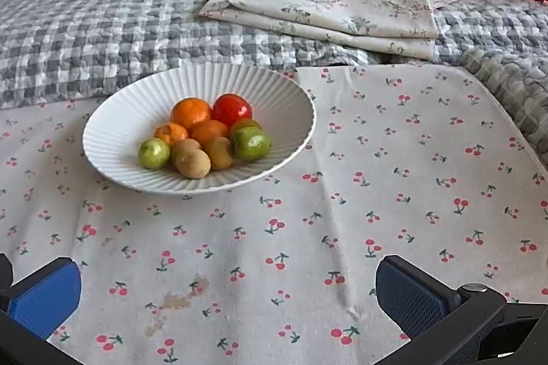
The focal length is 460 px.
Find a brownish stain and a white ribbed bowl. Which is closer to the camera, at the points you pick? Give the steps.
Brownish stain: pixel (177, 300), depth ≈ 30.7 cm
White ribbed bowl: pixel (290, 126), depth ≈ 41.7 cm
Comparison: 30.7 < 41.7
Answer: brownish stain
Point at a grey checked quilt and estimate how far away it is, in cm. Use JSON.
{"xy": [107, 35], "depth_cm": 57.3}
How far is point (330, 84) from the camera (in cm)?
50.1
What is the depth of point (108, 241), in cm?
36.0
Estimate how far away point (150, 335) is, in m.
0.285
